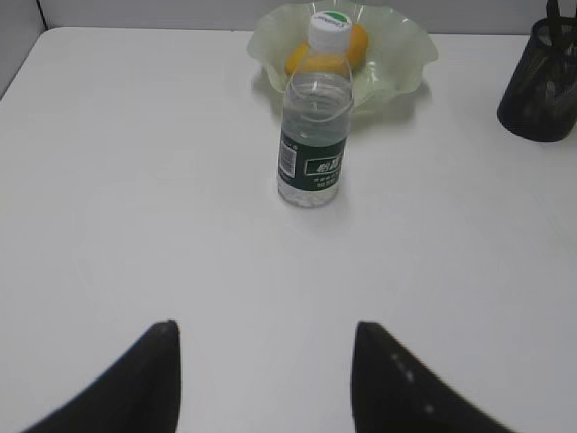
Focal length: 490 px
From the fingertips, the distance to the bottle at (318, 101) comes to 31.0cm.
